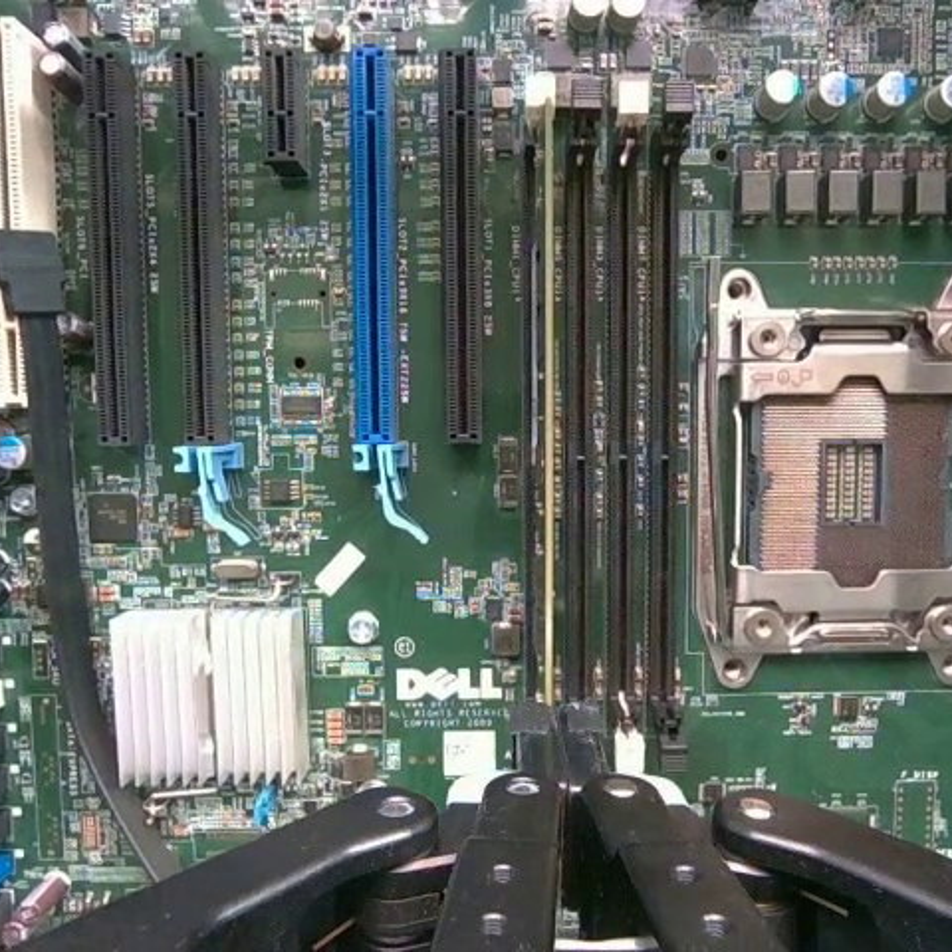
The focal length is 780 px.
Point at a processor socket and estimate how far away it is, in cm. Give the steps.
Position in the image: (849, 475)
Edges: (847, 309), (850, 650)
Apparent size = sqrt((850 - 847)^2 + (650 - 309)^2) = 341 px
True size ≈ 8.5 cm
Distance from the camera = focal length * true size / apparent size = 780 * 8.5 / 341 = 19.4 cm
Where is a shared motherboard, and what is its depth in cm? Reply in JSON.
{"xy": [554, 352], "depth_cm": 19.3}
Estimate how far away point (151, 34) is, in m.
0.187
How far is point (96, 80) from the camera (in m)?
0.179
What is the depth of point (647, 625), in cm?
19.7
